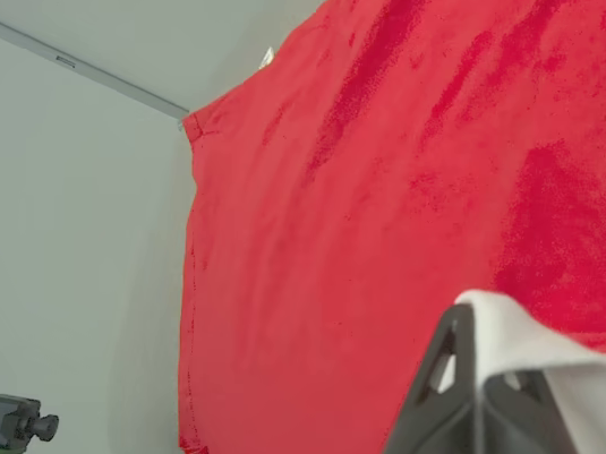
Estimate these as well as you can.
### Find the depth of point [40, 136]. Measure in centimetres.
137.8

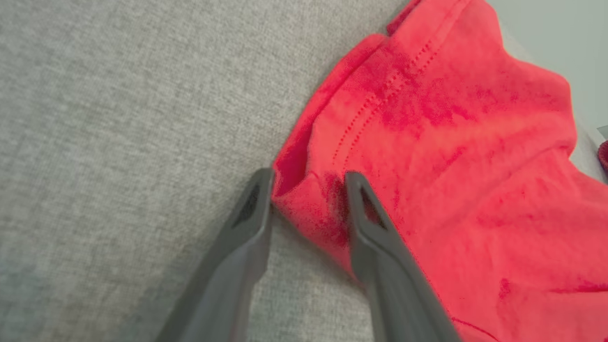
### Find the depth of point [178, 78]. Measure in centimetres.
9.1

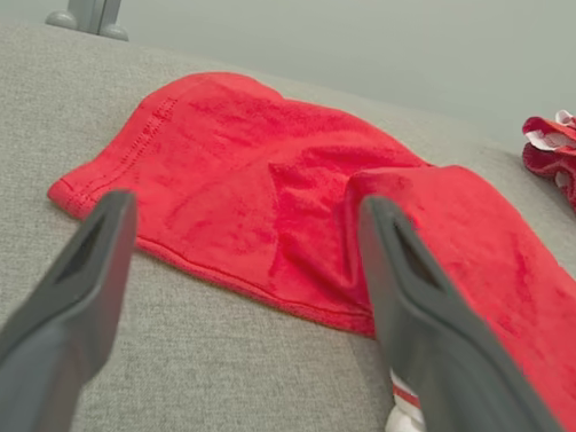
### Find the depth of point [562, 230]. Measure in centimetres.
45.1

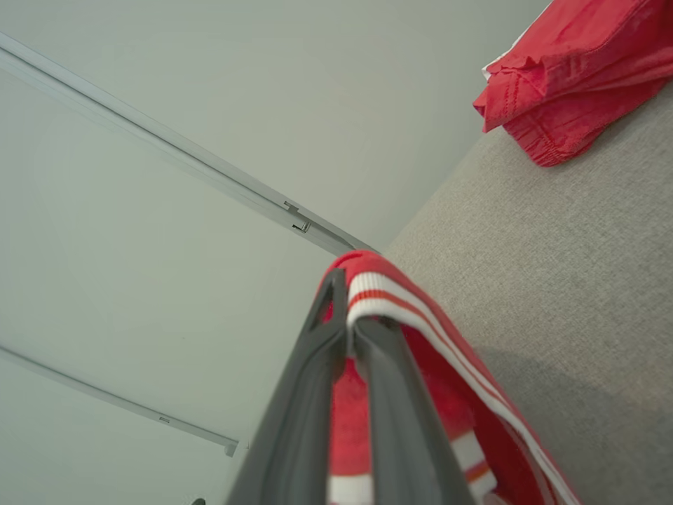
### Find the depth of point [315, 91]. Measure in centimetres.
61.5

